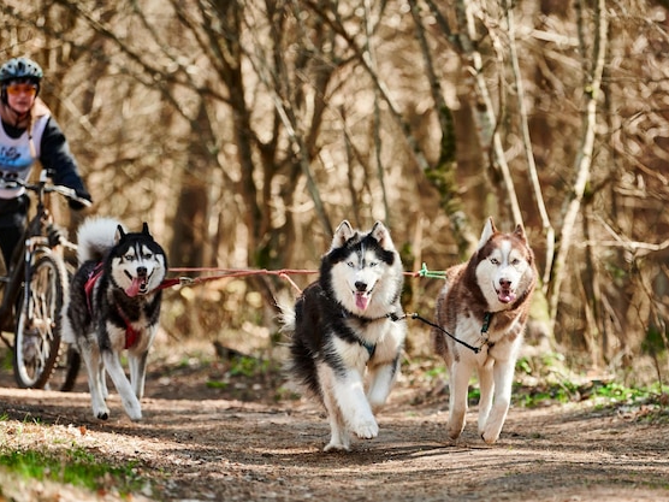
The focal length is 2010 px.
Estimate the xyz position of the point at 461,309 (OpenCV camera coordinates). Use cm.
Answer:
(79, 37, 1253)

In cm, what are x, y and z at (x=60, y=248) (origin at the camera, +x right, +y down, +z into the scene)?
(-226, -2, 1656)

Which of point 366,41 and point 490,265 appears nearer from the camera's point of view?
point 490,265

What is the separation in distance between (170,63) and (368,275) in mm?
19508

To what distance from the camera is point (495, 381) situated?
485 inches

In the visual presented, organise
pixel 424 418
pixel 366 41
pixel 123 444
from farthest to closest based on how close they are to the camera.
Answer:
1. pixel 366 41
2. pixel 424 418
3. pixel 123 444

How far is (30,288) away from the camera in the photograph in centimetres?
1627

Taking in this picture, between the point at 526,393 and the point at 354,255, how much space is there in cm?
605

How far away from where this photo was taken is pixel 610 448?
41.4 ft

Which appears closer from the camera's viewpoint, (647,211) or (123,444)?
(123,444)

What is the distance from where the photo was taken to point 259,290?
27017mm

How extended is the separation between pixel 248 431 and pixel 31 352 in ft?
9.96

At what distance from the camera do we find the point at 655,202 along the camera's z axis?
2917 centimetres

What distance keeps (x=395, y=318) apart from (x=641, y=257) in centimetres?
742

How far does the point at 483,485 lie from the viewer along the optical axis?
31.4 ft

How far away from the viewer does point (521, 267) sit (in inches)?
476

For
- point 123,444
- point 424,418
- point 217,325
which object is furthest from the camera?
point 217,325

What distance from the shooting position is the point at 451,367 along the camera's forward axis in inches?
506

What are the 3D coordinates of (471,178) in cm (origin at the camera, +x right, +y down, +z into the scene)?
(229, -121, 3364)

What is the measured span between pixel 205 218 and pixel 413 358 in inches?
842

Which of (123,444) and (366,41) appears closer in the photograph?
(123,444)

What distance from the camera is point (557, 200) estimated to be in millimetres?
33190

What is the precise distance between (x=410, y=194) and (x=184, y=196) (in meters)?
8.87
